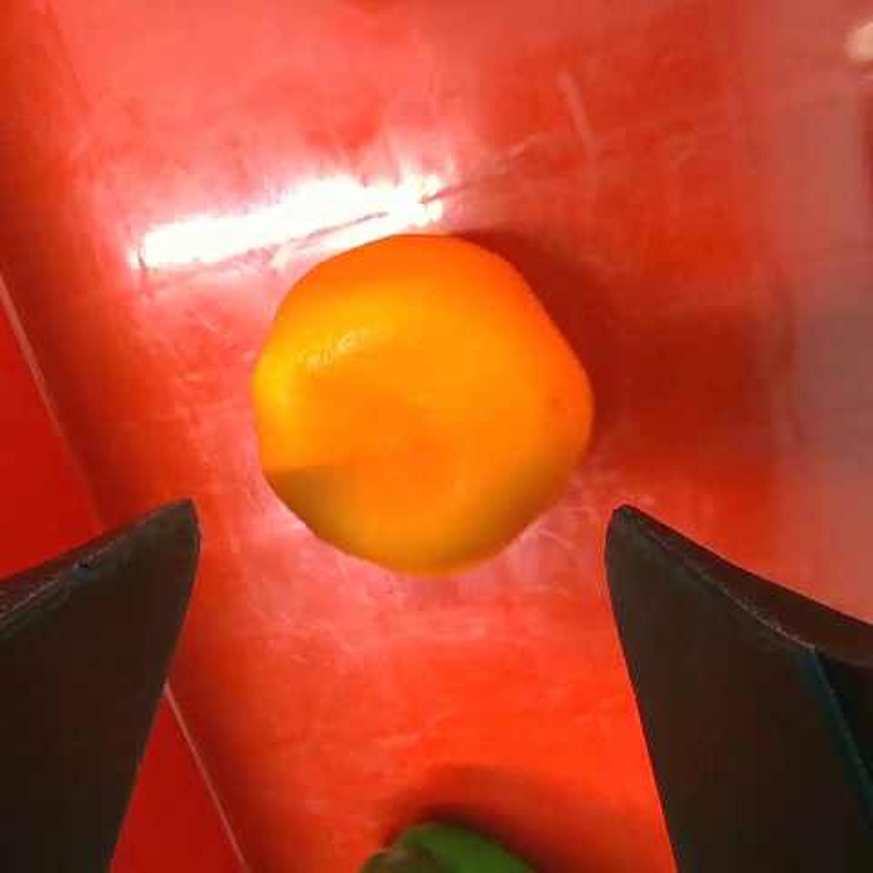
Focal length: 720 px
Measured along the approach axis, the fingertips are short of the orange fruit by 1.2 centimeters.
